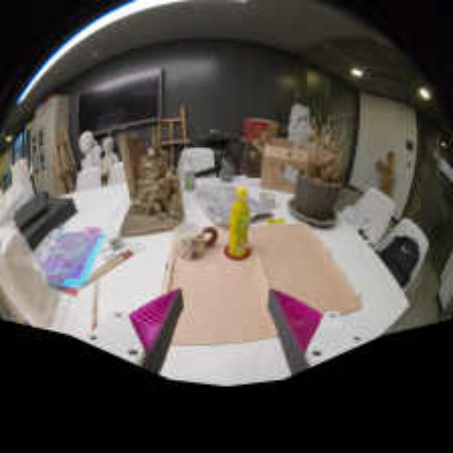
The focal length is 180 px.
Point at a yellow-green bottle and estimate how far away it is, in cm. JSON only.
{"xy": [239, 217], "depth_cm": 48.8}
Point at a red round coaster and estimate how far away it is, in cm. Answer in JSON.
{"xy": [225, 251], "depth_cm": 59.2}
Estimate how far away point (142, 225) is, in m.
0.650
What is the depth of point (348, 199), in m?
3.039
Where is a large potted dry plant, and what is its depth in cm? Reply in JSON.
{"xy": [318, 187], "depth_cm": 65.9}
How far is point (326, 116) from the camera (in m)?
2.481
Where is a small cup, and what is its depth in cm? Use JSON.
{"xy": [193, 245], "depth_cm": 52.4}
